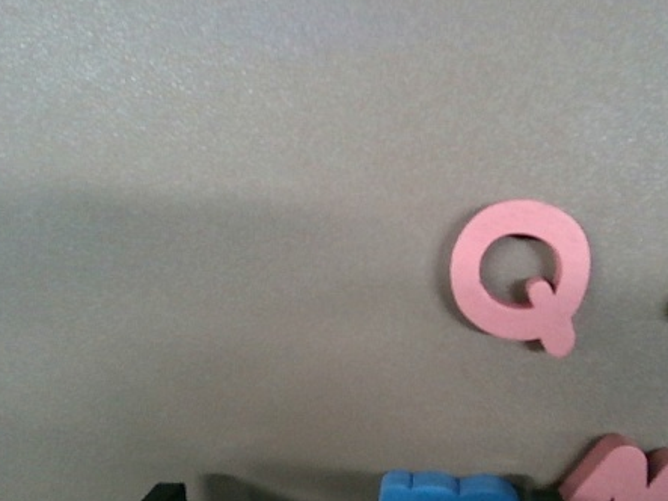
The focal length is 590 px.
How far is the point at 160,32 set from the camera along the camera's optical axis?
145 millimetres

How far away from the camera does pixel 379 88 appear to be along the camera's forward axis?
0.139m

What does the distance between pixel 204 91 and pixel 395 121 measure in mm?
46

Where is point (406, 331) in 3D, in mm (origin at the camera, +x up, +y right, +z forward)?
(-20, 18, 143)

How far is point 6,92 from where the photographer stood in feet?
0.497

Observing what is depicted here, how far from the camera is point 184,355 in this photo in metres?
0.152

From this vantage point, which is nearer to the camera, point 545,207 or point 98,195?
point 545,207

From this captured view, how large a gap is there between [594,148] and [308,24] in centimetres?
7.2

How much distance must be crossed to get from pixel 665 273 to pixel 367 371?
0.251 ft

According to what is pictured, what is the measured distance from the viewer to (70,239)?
15.3 centimetres

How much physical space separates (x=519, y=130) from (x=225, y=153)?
0.229 feet

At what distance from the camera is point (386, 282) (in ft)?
0.468

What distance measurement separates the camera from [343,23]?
0.454 ft

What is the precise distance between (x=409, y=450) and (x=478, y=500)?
0.021 meters

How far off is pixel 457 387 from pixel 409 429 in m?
0.017

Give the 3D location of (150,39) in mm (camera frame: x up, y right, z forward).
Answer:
(49, -42, 145)

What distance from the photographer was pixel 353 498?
0.149m

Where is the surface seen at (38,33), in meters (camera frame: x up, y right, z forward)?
(0.050, -0.069, 0.149)

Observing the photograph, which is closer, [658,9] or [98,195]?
[658,9]

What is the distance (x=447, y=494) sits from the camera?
0.137 metres
